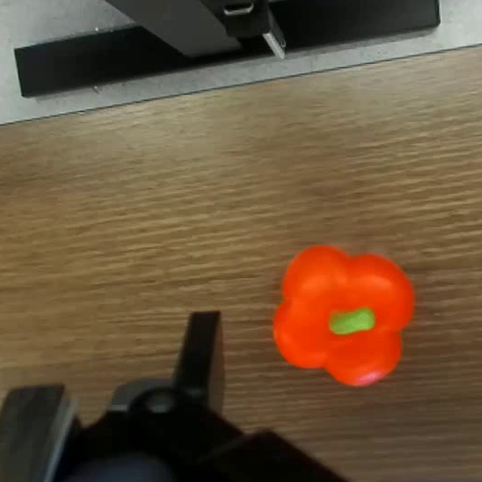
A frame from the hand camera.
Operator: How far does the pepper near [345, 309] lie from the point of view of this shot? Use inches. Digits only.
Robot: 9.4
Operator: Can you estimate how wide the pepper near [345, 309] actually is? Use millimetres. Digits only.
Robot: 45
